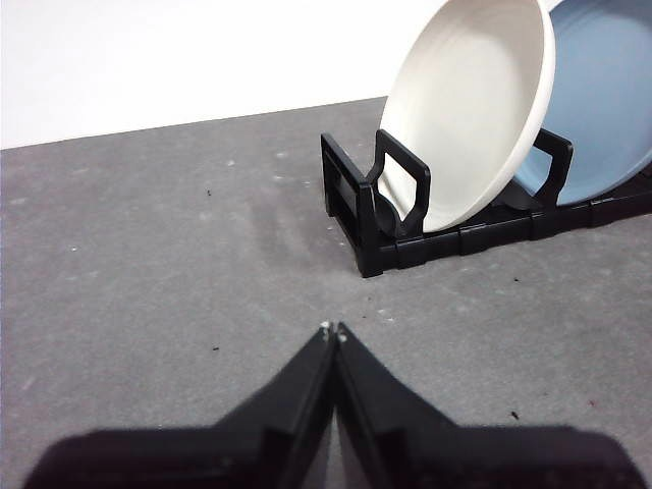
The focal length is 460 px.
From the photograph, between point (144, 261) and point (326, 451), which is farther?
point (144, 261)

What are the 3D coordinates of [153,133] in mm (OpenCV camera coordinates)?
(-269, -166, 691)

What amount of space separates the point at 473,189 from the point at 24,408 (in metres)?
0.33

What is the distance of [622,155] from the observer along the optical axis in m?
0.36

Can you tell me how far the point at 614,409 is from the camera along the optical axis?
9.62 inches

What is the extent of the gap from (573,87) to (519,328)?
0.25 metres

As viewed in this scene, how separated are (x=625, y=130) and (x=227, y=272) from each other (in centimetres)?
33.2

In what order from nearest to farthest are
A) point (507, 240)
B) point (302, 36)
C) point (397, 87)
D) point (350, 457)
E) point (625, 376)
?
point (350, 457) → point (625, 376) → point (507, 240) → point (397, 87) → point (302, 36)

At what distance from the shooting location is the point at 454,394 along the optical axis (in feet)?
0.85

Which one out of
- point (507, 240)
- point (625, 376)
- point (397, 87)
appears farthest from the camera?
point (397, 87)

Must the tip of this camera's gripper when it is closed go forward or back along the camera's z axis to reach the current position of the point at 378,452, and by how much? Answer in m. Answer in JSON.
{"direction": "back", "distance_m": 0.054}

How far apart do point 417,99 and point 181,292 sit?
10.73 inches

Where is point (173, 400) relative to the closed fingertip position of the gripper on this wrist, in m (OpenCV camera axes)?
(-0.094, 0.061, 0.146)

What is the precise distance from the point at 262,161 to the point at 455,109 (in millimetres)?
262

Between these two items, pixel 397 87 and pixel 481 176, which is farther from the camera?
pixel 397 87

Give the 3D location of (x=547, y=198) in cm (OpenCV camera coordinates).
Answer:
(17.5, -3.9, 38.0)

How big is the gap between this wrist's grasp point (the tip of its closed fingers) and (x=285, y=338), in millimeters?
188

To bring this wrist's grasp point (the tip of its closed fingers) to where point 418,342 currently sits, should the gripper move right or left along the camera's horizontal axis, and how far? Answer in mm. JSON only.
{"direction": "right", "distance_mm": 53}

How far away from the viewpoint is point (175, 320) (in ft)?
1.08

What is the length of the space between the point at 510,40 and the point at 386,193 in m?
0.16

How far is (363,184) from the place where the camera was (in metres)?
0.32

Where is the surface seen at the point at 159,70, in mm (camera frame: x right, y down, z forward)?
(-256, -257, 684)

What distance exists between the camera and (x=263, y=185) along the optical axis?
514 mm

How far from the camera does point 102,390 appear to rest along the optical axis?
279mm

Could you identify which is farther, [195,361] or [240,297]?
[240,297]

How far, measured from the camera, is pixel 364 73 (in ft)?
2.50

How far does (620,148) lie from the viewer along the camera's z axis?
14.24 inches
